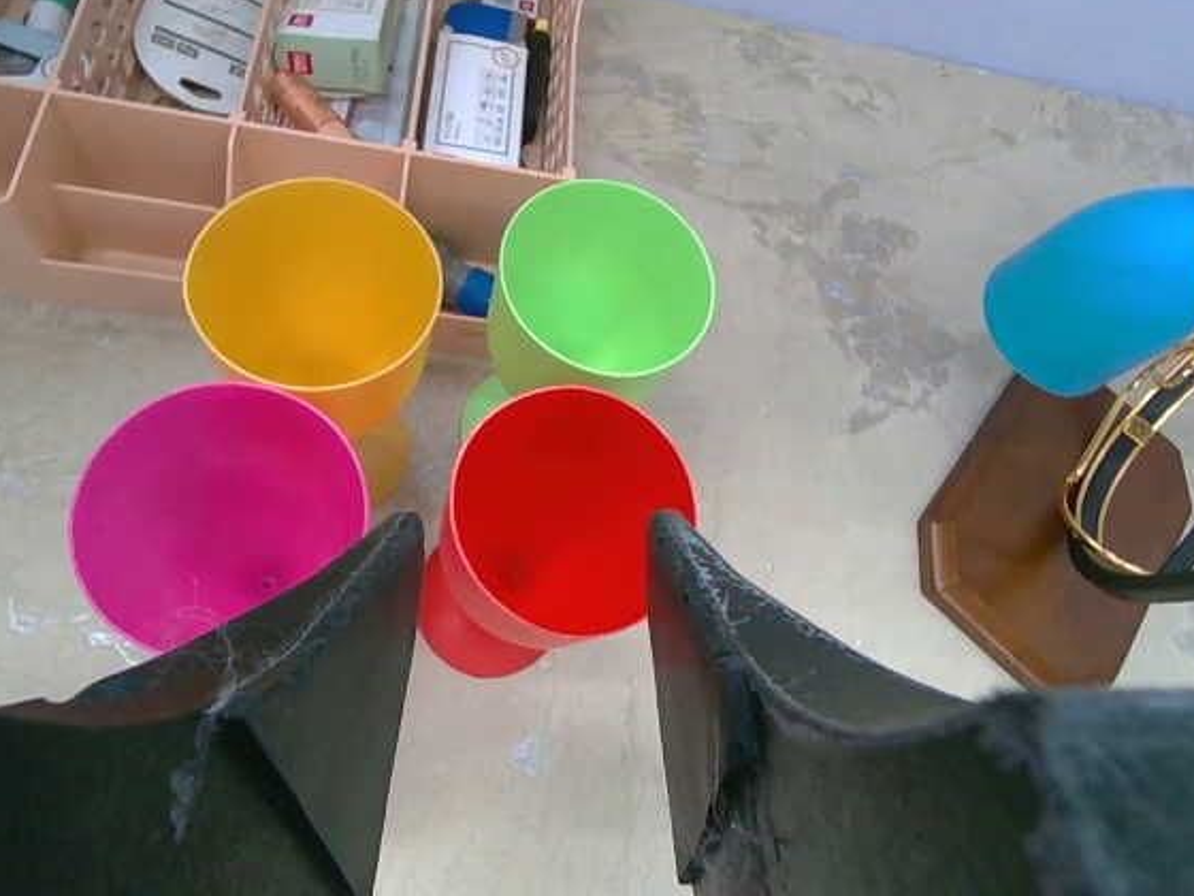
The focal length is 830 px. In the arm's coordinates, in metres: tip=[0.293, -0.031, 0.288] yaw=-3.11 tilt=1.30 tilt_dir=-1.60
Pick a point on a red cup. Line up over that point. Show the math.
Red cup: at (561, 478)
Spot straight below the gripper: (423, 700)
Error right in the image ≈ 0.039 m
Error up in the image ≈ 0.070 m
Image right, in the arm's axes = (cos(yaw), sin(yaw)) = (cos(-3.11), sin(-3.11)) = (-1.000, -0.032)
Image up, in the arm's axes = (-sin(yaw), cos(yaw)) = (0.032, -1.000)
Move = error right × image right + error up × image up = 0.039 × (-1.000, -0.032) + 0.070 × (0.032, -1.000) = (-0.037, -0.071) m
Target = tip + move = (0.293, -0.031) + (-0.037, -0.071) = (0.256, -0.102) m
Distance to move = √((-0.037)² + (-0.071)²) = 0.080 m
Already lined up (within 0.02 m)? 0.080 ≥ 0.02, so no
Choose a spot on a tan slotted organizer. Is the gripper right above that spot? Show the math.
Tan slotted organizer: at (69, 190)
Spot straight below the gripper: (423, 700)
Error right in the image ≈ -0.184 m
Error up in the image ≈ 0.208 m
Image right, in the arm's axes = (cos(yaw), sin(yaw)) = (cos(-3.11), sin(-3.11)) = (-1.000, -0.032)
Image up, in the arm's axes = (-sin(yaw), cos(yaw)) = (0.032, -1.000)
Move = error right × image right + error up × image up = -0.184 × (-1.000, -0.032) + 0.208 × (0.032, -1.000) = (0.191, -0.202) m
Target = tip + move = (0.293, -0.031) + (0.191, -0.202) = (0.484, -0.233) m
Distance to move = √(0.191² + (-0.202)²) = 0.278 m
Lined up (within 0.02 m)? 0.278 ≥ 0.02, so no
